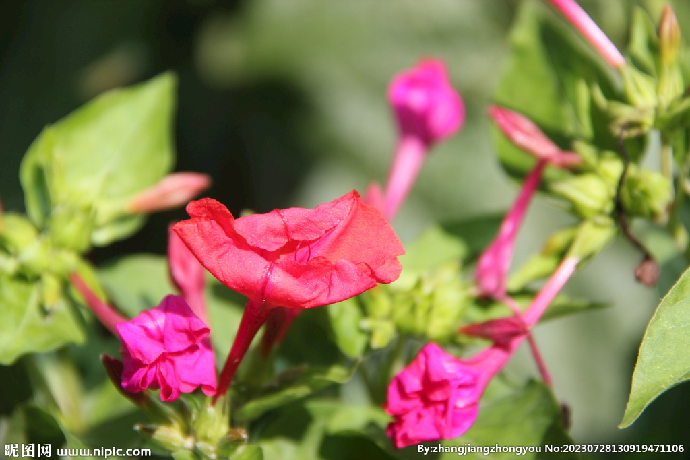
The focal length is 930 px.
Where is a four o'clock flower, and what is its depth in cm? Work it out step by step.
Location: (291, 258)
Endpoints: (206, 267), (401, 244)
Size in pixels = sqrt((401 - 206)^2 + (267 - 244)^2) = 196 px
Actual size ≈ 2.4 cm
Depth = focal length * actual size / size in pixels = 930 * 2.4 / 196 = 11.4 cm
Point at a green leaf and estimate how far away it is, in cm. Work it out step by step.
Location: (100, 161)
Endpoints: (40, 226), (174, 79)
Size in pixels = sqrt((174 - 40)^2 + (226 - 79)^2) = 199 px
Actual size ≈ 3.5 cm
Depth = focal length * actual size / size in pixels = 930 * 3.5 / 199 = 16.4 cm
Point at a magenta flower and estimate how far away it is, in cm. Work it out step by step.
Location: (458, 380)
Endpoints: (391, 438), (578, 261)
Size in pixels = sqrt((578 - 391)^2 + (438 - 261)^2) = 257 px
Actual size ≈ 3.6 cm
Depth = focal length * actual size / size in pixels = 930 * 3.6 / 257 = 13.0 cm
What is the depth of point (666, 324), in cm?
11.8
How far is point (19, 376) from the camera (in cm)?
14.7
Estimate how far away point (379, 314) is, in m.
0.14
